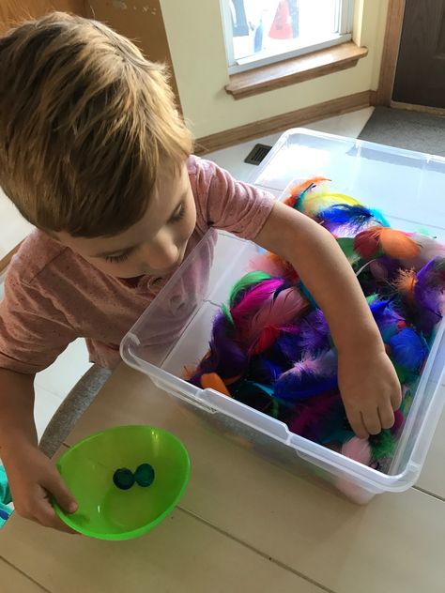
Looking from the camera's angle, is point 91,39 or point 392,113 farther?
point 392,113

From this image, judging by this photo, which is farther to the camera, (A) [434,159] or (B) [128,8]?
(B) [128,8]

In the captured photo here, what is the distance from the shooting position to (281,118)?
1615 millimetres

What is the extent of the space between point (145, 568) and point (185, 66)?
1.28 meters

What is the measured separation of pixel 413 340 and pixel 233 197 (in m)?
0.28

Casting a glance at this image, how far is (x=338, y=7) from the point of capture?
1.47 metres

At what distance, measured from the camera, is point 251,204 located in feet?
2.12

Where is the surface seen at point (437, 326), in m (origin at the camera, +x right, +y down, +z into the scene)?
(0.26, 0.04, 0.61)

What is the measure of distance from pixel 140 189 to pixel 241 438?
309 millimetres

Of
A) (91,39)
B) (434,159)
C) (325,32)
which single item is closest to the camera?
(91,39)

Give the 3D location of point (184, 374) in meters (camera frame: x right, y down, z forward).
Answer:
(-0.05, 0.10, 0.66)

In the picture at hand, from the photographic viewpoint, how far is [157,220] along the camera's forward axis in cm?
49

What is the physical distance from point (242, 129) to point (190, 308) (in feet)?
3.41

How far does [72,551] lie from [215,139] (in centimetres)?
132

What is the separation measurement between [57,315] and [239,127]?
112 cm

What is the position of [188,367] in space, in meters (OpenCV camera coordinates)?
(-0.05, 0.09, 0.67)

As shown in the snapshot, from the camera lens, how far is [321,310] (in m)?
0.63

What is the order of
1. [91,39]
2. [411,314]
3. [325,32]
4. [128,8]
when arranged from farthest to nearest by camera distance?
[325,32] > [128,8] > [411,314] > [91,39]

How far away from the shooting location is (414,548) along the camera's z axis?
0.51m

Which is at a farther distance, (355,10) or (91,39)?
(355,10)

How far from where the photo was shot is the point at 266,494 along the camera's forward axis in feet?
1.85

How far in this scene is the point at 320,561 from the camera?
516 millimetres

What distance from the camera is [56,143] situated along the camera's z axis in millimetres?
416
